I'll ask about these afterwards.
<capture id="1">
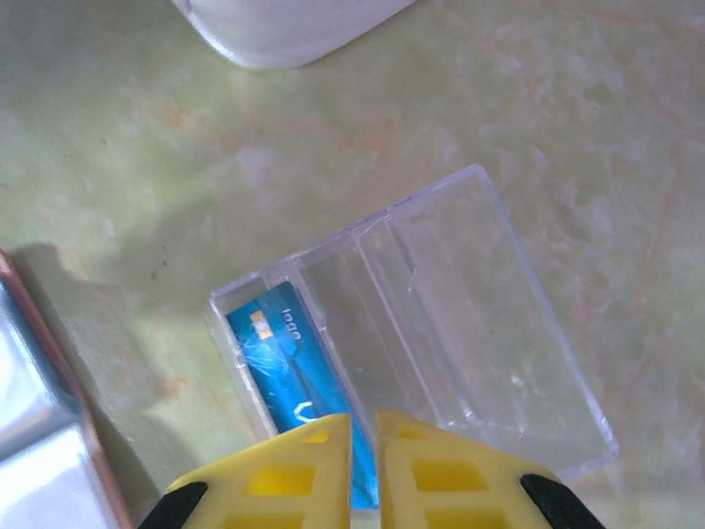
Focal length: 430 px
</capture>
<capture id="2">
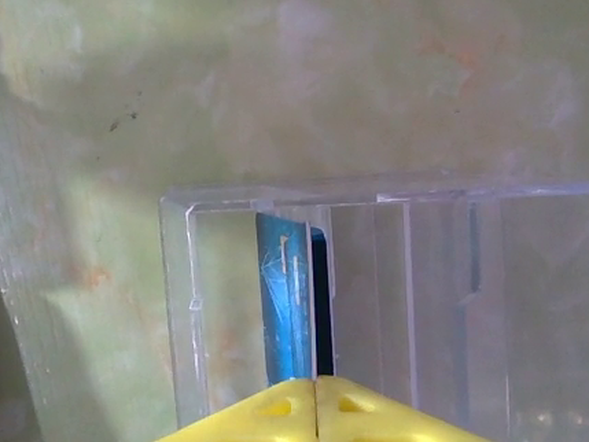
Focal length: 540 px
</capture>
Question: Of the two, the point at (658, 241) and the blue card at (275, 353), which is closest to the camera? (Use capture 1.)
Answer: blue card at (275, 353)

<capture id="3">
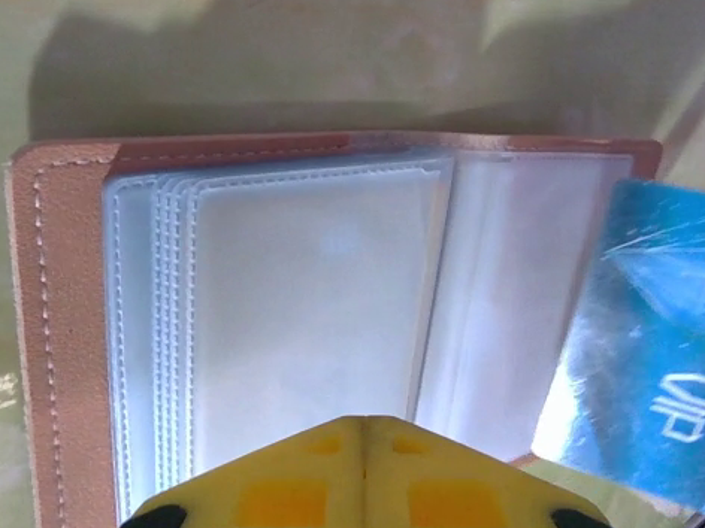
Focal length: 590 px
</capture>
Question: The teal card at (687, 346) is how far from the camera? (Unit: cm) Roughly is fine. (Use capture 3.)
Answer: 14

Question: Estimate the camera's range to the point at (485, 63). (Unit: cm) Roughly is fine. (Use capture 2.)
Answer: 17

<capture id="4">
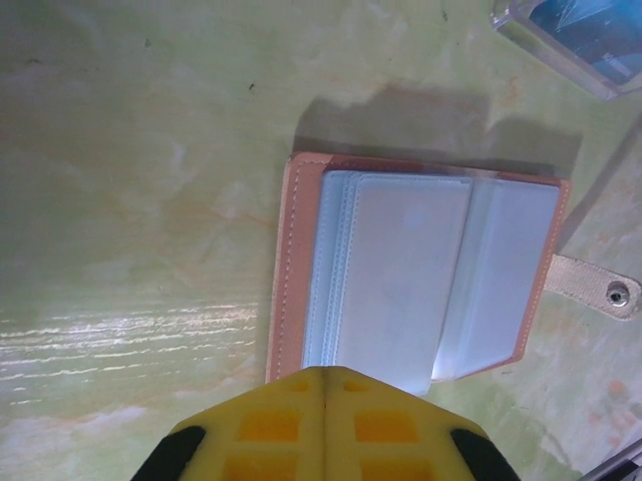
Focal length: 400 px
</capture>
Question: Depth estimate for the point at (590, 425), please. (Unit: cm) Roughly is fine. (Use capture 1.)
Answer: 20

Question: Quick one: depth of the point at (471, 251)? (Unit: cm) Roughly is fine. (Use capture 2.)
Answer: 18

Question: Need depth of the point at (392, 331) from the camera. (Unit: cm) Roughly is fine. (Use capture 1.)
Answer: 19

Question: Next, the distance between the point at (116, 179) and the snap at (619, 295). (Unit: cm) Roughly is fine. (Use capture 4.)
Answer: 22

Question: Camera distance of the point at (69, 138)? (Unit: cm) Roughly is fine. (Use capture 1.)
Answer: 19

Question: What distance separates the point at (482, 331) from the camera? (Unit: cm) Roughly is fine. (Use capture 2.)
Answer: 18

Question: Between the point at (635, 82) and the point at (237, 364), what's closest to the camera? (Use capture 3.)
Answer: point at (237, 364)

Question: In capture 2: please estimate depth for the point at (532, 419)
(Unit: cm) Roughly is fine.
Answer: 18

